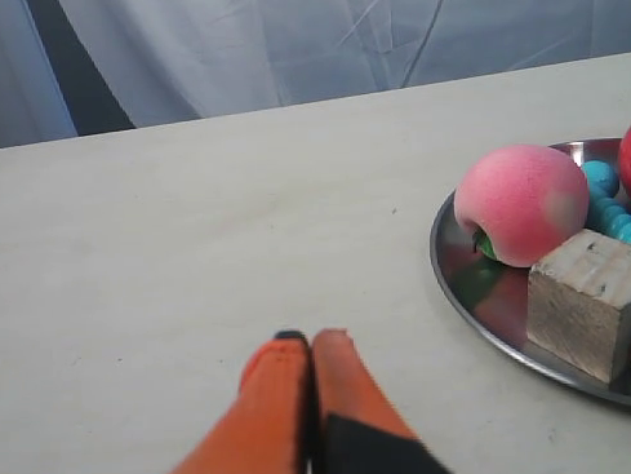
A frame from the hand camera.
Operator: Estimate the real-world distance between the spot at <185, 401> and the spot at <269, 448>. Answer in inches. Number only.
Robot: 11.9
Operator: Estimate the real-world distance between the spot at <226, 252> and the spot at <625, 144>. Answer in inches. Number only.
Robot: 11.4
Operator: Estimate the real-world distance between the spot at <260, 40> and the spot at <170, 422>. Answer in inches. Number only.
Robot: 22.4
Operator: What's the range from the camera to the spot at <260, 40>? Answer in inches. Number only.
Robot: 31.5
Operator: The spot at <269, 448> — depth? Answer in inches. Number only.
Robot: 3.1
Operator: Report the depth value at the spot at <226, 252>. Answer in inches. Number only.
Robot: 18.8
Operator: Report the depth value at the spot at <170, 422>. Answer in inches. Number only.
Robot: 13.9
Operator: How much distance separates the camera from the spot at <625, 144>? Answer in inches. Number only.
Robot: 17.0
